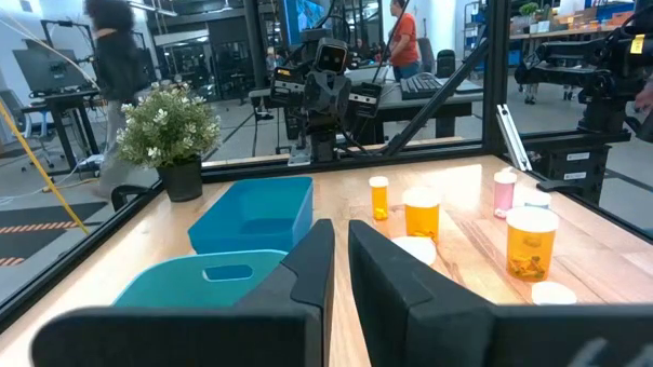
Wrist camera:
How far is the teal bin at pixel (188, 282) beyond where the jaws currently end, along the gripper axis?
176 mm
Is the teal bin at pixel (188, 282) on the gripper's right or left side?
left
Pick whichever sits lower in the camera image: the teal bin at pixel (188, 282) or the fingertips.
the teal bin at pixel (188, 282)
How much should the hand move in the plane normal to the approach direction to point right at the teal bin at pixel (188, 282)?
left 124 mm and down 150 mm
